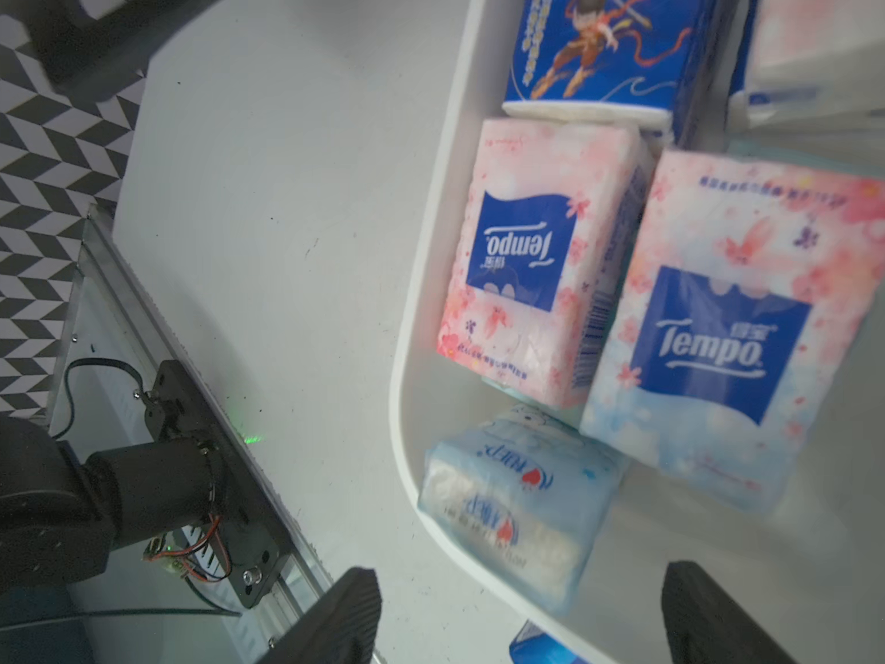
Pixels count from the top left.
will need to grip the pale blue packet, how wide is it To grasp the pale blue packet, the gripper must open about 4.9 centimetres.
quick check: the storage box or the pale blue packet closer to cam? Of the storage box and the pale blue packet, the one in front from the camera's view is the pale blue packet.
